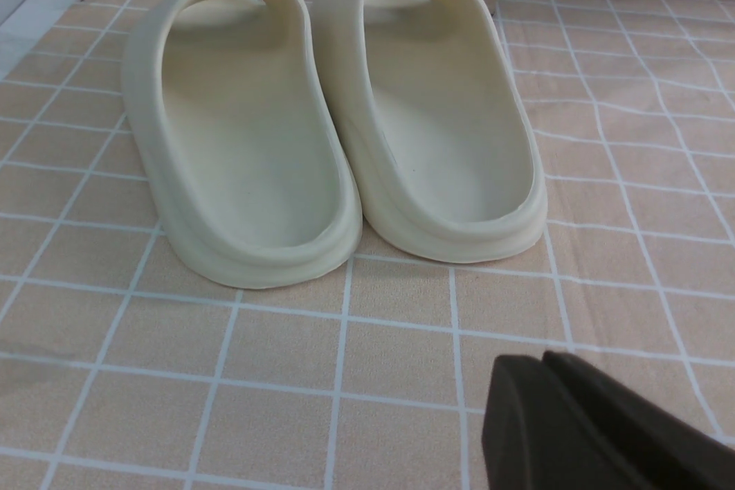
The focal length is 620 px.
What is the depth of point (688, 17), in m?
0.505
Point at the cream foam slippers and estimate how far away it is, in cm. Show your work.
Position in the image: (329, 133)
Edges: (143, 163), (328, 112)
Size in pixels = √((328 - 143)² + (163 - 112)²) = 192 px
Actual size ≈ 9.5 cm
Depth = focal length · actual size / size in pixels = 620 · 9.5 / 192 = 30.7 cm
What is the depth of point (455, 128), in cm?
34.6
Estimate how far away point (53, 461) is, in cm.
22.3
